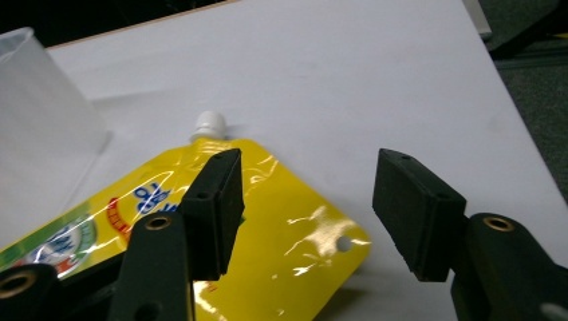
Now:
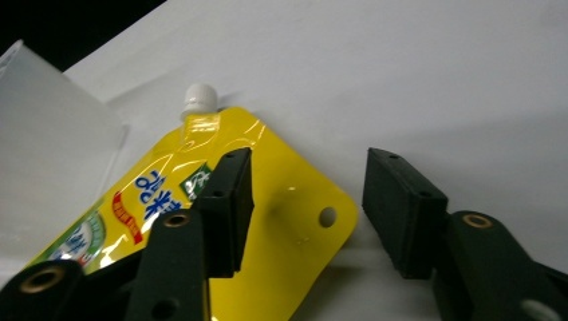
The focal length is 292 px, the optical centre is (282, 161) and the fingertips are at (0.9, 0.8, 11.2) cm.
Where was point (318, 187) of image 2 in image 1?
[331, 220]
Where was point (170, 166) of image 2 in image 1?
[177, 182]
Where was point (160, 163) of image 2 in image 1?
[161, 177]
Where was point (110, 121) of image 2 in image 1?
[96, 123]
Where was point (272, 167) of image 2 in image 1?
[286, 198]
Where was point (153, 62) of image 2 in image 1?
[146, 75]
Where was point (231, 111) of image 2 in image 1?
[242, 142]
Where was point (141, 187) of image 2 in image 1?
[139, 197]
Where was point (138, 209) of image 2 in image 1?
[134, 218]
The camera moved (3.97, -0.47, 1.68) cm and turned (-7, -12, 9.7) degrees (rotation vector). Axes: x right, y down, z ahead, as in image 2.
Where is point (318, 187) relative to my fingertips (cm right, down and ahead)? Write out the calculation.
Same point in image 1: (331, 220)
Lens distortion: small
Corrected for the turn = (331, 220) rotated by (7, 12, -9.7) degrees = (402, 171)
Parallax in x = 402 − 318 = 84 px
Pixels from centre = 402 − 282 = 120 px
Depth = (focal length × move right − pixels from centre × move ahead) ÷ parallax = (292 × 3.97 − 120 × 1.68) ÷ 84 = (1159.24 − 201.6) ÷ 84 = 957.64 ÷ 84 = 11.4 cm
Right of the camera = (x − centre x) × depth ÷ focal length = (318 − 282) × 11.4 ÷ 292 = 1.4 cm
Down from the camera = (y − centre y) × depth ÷ focal length = (187 − 161) × 11.4 ÷ 292 = 1.0 cm
From the fingertips = (right, down, depth) − fingertips = (1.4, 1.0, 11.4) − (0.9, 0.8, 11.2) = (0.5, 0.2, 0.2) cm
Between the fingers? yes
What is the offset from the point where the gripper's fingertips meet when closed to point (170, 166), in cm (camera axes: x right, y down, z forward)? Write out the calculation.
Same point in image 1: (177, 182)
Lens distortion: small
Corrected for the turn = (177, 182) rotated by (7, 12, -9.7) degrees = (244, 158)
Parallax in x = 244 − 170 = 74 px
Pixels from centre = 244 − 282 = -38 px
Depth = (focal length × move right − pixels from centre × move ahead) ÷ parallax = (292 × 3.97 − (-38) × 1.68) ÷ 74 = (1159.24 − (-63.84)) ÷ 74 = 1223.08 ÷ 74 = 16.5 cm
Right of the camera = (x − centre x) × depth ÷ focal length = (170 − 282) × 16.5 ÷ 292 = -6.3 cm
Down from the camera = (y − centre y) × depth ÷ focal length = (166 − 161) × 16.5 ÷ 292 = 0.3 cm
From the fingertips = (right, down, depth) − fingertips = (-6.3, 0.3, 16.5) − (0.9, 0.8, 11.2) = (-7.2, -0.5, 5.3) cm
Between the fingers? no
